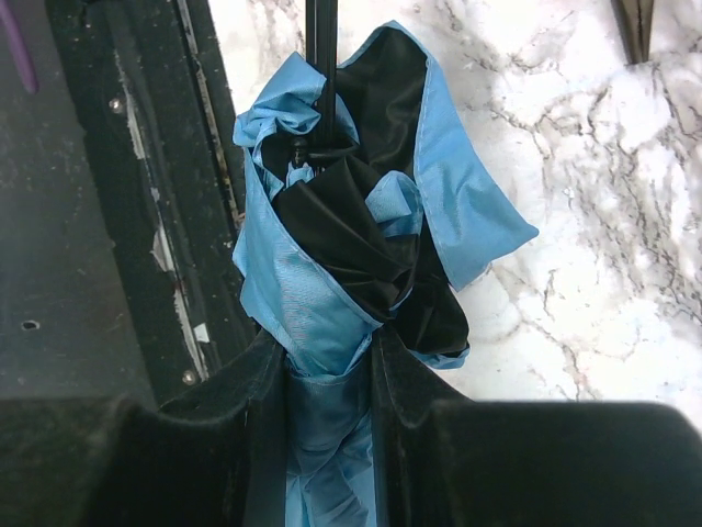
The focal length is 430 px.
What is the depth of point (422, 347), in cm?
12.3
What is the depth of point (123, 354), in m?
0.40
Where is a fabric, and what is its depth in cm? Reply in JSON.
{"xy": [349, 249], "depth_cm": 9.6}
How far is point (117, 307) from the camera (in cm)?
39.3
